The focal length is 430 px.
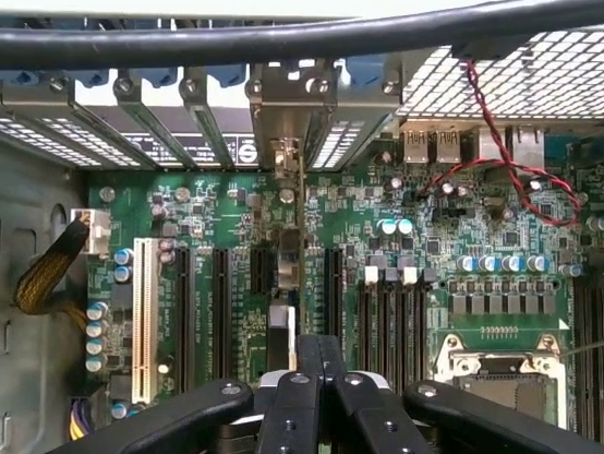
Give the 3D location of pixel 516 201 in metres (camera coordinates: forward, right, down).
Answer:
(0.251, 0.123, -0.015)

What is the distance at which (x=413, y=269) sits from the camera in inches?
8.88

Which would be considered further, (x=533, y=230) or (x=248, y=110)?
(x=533, y=230)

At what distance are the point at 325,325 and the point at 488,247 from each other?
0.339 ft

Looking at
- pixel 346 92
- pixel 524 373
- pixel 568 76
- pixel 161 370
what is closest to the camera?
pixel 346 92

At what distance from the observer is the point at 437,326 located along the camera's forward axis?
0.794 feet

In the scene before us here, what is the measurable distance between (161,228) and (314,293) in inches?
3.64

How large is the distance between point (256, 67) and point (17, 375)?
16.7 centimetres

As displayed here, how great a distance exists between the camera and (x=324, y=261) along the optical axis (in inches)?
9.50

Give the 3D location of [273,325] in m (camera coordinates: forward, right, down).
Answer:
(0.187, -0.013, 0.043)

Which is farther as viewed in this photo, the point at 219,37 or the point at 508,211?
the point at 508,211

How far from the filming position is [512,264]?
0.241m

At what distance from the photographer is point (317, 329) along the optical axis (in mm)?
238

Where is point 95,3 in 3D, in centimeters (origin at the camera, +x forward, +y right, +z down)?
(8.8, -4.3, -4.7)

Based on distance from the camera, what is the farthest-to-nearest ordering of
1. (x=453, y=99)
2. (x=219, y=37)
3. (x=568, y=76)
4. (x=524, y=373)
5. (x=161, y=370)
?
(x=524, y=373) > (x=161, y=370) > (x=453, y=99) > (x=568, y=76) > (x=219, y=37)

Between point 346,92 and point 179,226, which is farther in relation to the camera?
point 179,226

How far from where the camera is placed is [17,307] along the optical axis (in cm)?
17.0

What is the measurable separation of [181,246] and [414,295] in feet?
0.433

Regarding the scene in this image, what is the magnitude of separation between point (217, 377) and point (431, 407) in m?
0.154

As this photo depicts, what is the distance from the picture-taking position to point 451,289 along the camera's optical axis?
0.800 feet

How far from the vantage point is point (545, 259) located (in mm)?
245

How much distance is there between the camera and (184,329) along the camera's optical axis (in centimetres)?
23.0

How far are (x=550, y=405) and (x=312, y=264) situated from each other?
0.512 feet
